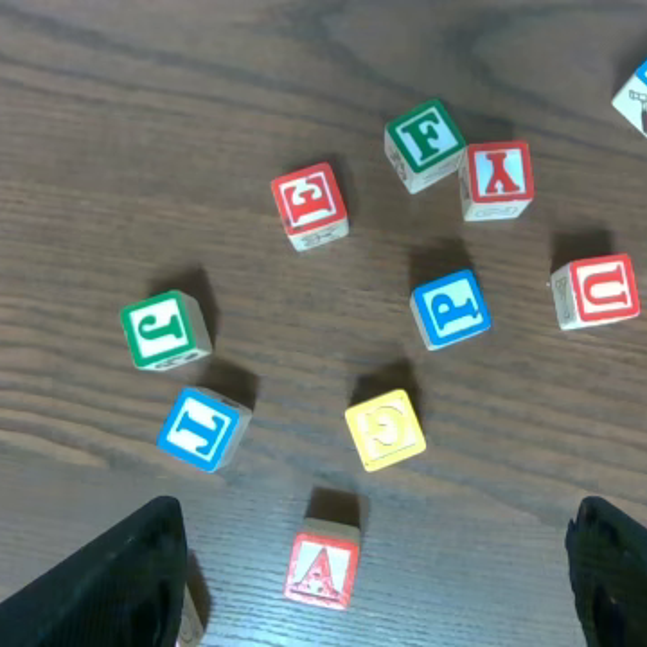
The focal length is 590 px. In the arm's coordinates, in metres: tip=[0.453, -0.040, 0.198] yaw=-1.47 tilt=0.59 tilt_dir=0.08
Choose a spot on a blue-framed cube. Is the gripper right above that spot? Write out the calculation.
Blue-framed cube: pixel (450, 308)
Where the gripper would land: (362, 450)
Offset right in the picture ≈ 0.040 m
Offset up in the picture ≈ 0.066 m
Picture right, in the arm's axes = (cos(yaw), sin(yaw)) = (cos(-1.47), sin(-1.47)) = (0.101, -0.995)
Picture up, in the arm's axes = (-sin(yaw), cos(yaw)) = (0.995, 0.101)
Move = offset right × picture right + offset up × picture up = 0.040 × (0.101, -0.995) + 0.066 × (0.995, 0.101) = (0.070, -0.033) m
New position = tip + move = (0.453, -0.040) + (0.070, -0.033) = (0.523, -0.073) m
Distance to move = √(0.070² + (-0.033)²) = 0.077 m
Lined up (within 0.02 m)? 0.077 ≥ 0.02, so no
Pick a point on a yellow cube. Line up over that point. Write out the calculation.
Yellow cube: pixel (381, 419)
Where the gripper would land: (362, 450)
Offset right in the picture ≈ 0.008 m
Offset up in the picture ≈ 0.014 m
Picture right, in the arm's axes = (cos(yaw), sin(yaw)) = (cos(-1.47), sin(-1.47)) = (0.101, -0.995)
Picture up, in the arm's axes = (-sin(yaw), cos(yaw)) = (0.995, 0.101)
Move = offset right × picture right + offset up × picture up = 0.008 × (0.101, -0.995) + 0.014 × (0.995, 0.101) = (0.015, -0.007) m
New position = tip + move = (0.453, -0.040) + (0.015, -0.007) = (0.468, -0.047) m
Distance to move = √(0.015² + (-0.007)²) = 0.017 m
Lined up already (within 0.02 m)? 0.017 < 0.02, so yes
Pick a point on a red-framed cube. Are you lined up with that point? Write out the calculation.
Red-framed cube: pixel (306, 191)
Where the gripper would land: (362, 450)
Offset right in the picture ≈ -0.029 m
Offset up in the picture ≈ 0.122 m
Picture right, in the arm's axes = (cos(yaw), sin(yaw)) = (cos(-1.47), sin(-1.47)) = (0.101, -0.995)
Picture up, in the arm's axes = (-sin(yaw), cos(yaw)) = (0.995, 0.101)
Move = offset right × picture right + offset up × picture up = -0.029 × (0.101, -0.995) + 0.122 × (0.995, 0.101) = (0.118, 0.041) m
New position = tip + move = (0.453, -0.040) + (0.118, 0.041) = (0.571, 0.001) m
Distance to move = √(0.118² + 0.041²) = 0.125 m
Lined up (within 0.02 m)? 0.125 ≥ 0.02, so no
